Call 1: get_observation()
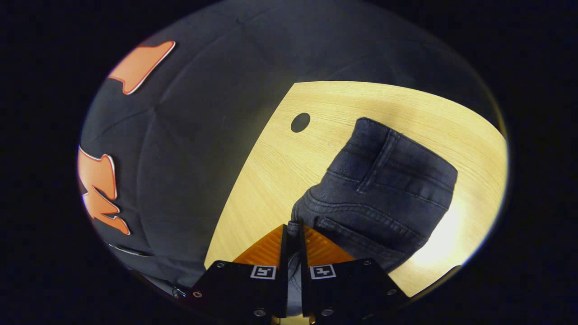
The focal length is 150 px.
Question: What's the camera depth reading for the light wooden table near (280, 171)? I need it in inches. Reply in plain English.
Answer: The depth is 12.7 inches.

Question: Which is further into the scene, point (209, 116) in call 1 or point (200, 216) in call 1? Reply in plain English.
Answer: The farther one is point (200, 216) in call 1.

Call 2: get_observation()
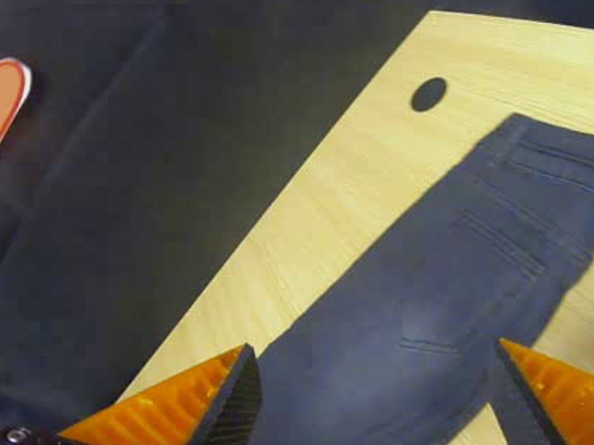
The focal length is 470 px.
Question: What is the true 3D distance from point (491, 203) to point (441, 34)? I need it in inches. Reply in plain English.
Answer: Just about 13.8 inches.

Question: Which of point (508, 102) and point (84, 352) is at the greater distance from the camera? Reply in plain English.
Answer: It's point (84, 352).

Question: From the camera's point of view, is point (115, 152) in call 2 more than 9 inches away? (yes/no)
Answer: yes

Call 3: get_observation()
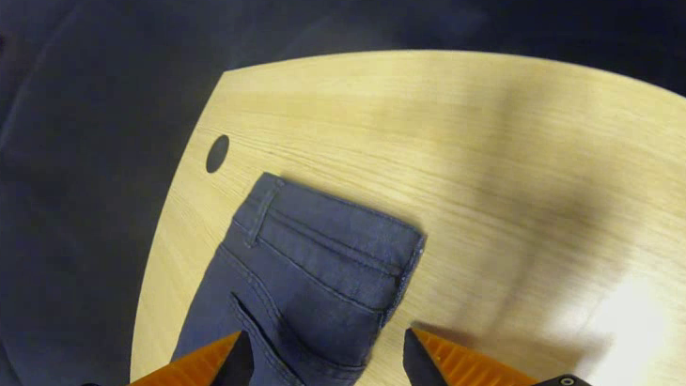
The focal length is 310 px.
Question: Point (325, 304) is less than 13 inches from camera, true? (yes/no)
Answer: yes

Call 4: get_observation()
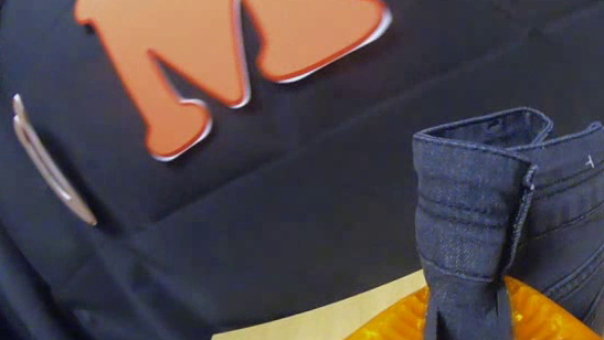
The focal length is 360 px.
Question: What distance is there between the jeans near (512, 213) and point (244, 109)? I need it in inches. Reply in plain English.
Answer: Somewhere around 15.2 inches.

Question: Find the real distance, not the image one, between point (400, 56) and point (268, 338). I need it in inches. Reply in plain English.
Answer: Close to 25.2 inches.

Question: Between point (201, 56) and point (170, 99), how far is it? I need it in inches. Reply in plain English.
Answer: About 3.2 inches, straight-line.

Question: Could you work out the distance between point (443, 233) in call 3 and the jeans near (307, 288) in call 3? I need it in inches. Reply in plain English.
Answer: It comes to 3.6 inches.

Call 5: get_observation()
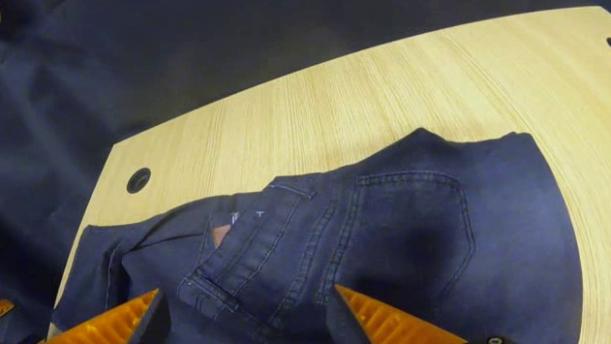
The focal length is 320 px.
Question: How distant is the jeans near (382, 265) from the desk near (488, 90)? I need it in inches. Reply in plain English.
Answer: It comes to 11.8 inches.

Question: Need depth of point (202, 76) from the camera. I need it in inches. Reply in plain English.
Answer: Point (202, 76) sits about 18.0 inches away.

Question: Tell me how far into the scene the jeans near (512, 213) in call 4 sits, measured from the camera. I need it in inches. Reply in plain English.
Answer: Somewhere near 3.7 inches.

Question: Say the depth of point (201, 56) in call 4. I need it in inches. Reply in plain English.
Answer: Estimated at 16.1 inches.

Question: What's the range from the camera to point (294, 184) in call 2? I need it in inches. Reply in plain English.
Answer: 26.4 inches from the camera.

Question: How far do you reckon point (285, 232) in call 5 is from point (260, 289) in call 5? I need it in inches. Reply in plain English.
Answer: Somewhere around 2.4 inches.

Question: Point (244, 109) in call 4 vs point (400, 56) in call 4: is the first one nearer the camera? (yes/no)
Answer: no

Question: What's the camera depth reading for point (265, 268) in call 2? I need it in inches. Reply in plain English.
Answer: Close to 24.7 inches.

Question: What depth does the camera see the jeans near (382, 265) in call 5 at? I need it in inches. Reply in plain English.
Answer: 8.0 inches from the camera.

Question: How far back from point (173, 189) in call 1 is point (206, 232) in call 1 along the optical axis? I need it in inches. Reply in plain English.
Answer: Point (206, 232) in call 1 is farther by 6.1 inches.

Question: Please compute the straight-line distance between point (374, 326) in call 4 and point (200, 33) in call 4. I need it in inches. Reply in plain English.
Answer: Roughly 15.7 inches.

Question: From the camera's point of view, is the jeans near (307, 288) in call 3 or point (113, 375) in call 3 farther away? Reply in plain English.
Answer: I'd go with point (113, 375) in call 3.

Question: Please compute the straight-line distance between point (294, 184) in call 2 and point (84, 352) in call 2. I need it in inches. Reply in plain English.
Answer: 19.3 inches

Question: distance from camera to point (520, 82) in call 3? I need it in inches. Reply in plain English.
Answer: I'd say 5.8 inches.

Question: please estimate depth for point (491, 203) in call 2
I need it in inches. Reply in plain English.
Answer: 15.0 inches from the camera.

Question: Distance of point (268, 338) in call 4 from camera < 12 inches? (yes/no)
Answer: no

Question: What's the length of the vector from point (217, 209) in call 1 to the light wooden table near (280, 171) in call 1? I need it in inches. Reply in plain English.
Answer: Estimated: 12.1 inches.

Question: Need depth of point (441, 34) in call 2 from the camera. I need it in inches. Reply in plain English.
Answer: Around 22.6 inches.

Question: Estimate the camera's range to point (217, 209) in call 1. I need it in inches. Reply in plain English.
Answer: About 17.5 inches.

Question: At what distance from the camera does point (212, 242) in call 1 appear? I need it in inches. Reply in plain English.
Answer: Somewhere near 19.0 inches.

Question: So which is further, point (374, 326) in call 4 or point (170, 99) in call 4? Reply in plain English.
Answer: Point (170, 99) in call 4 is the more distant one.

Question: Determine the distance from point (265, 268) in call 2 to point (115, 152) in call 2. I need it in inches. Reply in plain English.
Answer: Straight line: 10.5 inches.

